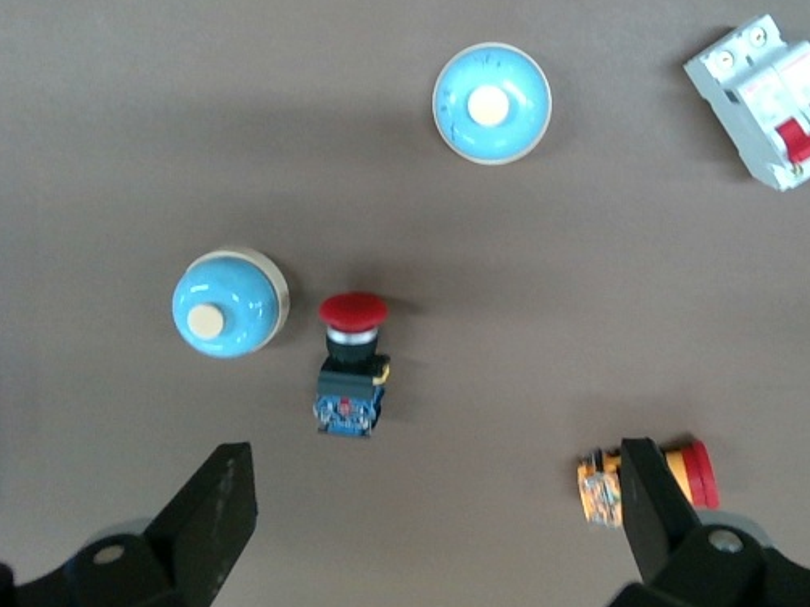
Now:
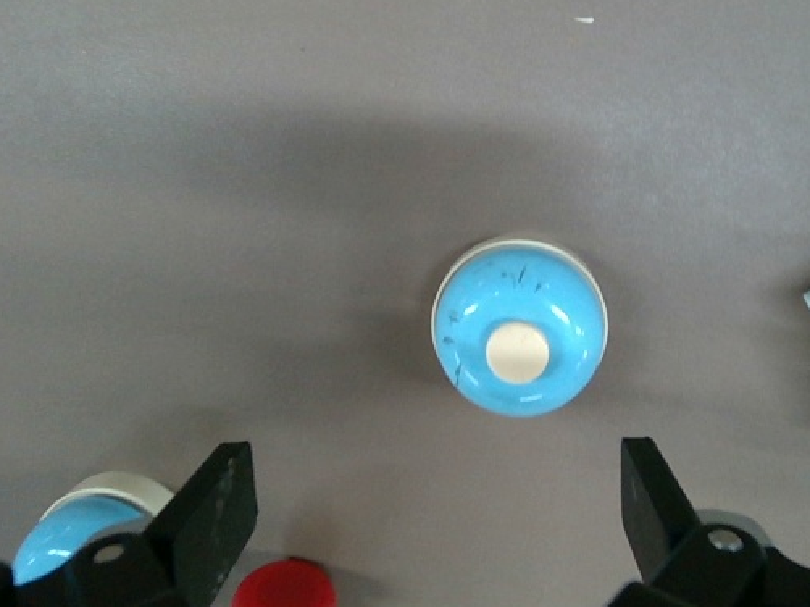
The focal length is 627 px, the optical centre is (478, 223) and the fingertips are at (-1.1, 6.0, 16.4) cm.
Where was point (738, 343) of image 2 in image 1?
[645, 107]
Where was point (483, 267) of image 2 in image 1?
[461, 59]
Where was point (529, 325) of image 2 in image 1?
[494, 87]
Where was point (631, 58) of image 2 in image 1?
out of view
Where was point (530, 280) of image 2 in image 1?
[493, 61]
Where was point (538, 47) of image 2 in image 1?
out of view
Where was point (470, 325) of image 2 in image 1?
[456, 93]
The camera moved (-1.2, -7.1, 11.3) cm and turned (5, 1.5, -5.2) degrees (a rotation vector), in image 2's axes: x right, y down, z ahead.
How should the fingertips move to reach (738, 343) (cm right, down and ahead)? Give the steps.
Match in image 1: (645, 107)
Lens distortion: small
Corrected for the turn = (645, 107) rotated by (-5, -1.5, 5.2) degrees = (633, 178)
Shift in y = 178 - 343 = -165 px
Pixels from centre = 178 - 223 = -45 px
Depth = (focal length · move down - pixels from centre · move ahead) / shift = (627 · (-7.1) - (-45) · 11.3) / (-165) = (-4451.7 - (-508.5)) / (-165) = -3943.2 / (-165) = 23.9 cm
Right of the camera = (x - centre x) · depth / focal length = (738 - 478) · 23.9 / 627 = 9.9 cm
Down from the camera = (y - centre y) · depth / focal length = (343 - 223) · 23.9 / 627 = 4.6 cm
Offset = (right, down, depth) - fingertips = (9.9, 4.6, 23.9) - (-1.1, 6.0, 16.4) = (11.0, -1.4, 7.5) cm
Between the fingers? no
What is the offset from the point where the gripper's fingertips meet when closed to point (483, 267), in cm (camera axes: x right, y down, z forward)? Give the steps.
Match in image 1: (461, 59)
Lens distortion: small
Corrected for the turn = (461, 59) rotated by (-5, -1.5, 5.2) degrees = (457, 115)
Shift in y = 115 - 267 = -152 px
Pixels from centre = 115 - 223 = -108 px
Depth = (focal length · move down - pixels from centre · move ahead) / shift = (627 · (-7.1) - (-108) · 11.3) / (-152) = (-4451.7 - (-1220.4)) / (-152) = -3231.3 / (-152) = 21.3 cm
Right of the camera = (x - centre x) · depth / focal length = (483 - 478) · 21.3 / 627 = 0.2 cm
Down from the camera = (y - centre y) · depth / focal length = (267 - 223) · 21.3 / 627 = 1.5 cm
Offset = (right, down, depth) - fingertips = (0.2, 1.5, 21.3) - (-1.1, 6.0, 16.4) = (1.3, -4.5, 4.9) cm
Between the fingers? no
